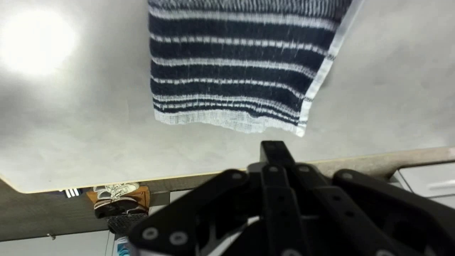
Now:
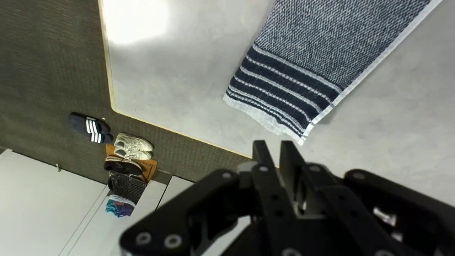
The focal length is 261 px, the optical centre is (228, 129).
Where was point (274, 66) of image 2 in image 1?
[206, 33]
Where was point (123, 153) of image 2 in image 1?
[109, 194]
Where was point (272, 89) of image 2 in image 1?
[222, 72]
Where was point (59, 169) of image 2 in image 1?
[53, 237]
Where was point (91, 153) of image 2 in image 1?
[76, 208]
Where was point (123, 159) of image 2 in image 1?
[111, 199]
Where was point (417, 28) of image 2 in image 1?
out of view
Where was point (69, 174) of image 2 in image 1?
[66, 236]
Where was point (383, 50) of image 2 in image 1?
out of view
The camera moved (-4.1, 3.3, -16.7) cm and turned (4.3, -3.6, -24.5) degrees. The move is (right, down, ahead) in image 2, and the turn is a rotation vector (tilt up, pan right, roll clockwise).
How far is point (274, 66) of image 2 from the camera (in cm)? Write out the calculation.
In image 1: (206, 33)
Lens distortion: small
Without the rotation = (206, 33) rotated by (-4.3, 3.6, 24.5) degrees = (259, 57)
Parallax in x = 259 − 274 = -15 px
Pixels from centre = 259 − 228 = 31 px
Depth = (focal length × move right − pixels from centre × move ahead) / parallax = (261 × (-4.1) − 31 × (-16.7)) / (-15) = (-1070.1 − (-517.7)) / (-15) = -552.4 / (-15) = 36.8 cm
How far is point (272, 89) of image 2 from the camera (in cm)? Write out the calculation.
In image 1: (222, 72)
Lens distortion: small
Without the rotation = (222, 72) rotated by (-4.3, 3.6, 24.5) degrees = (258, 98)
Parallax in x = 258 − 272 = -14 px
Pixels from centre = 258 − 228 = 30 px
Depth = (focal length × move right − pixels from centre × move ahead) / parallax = (261 × (-4.1) − 30 × (-16.7)) / (-14) = (-1070.1 − (-501)) / (-14) = -569.1 / (-14) = 40.6 cm
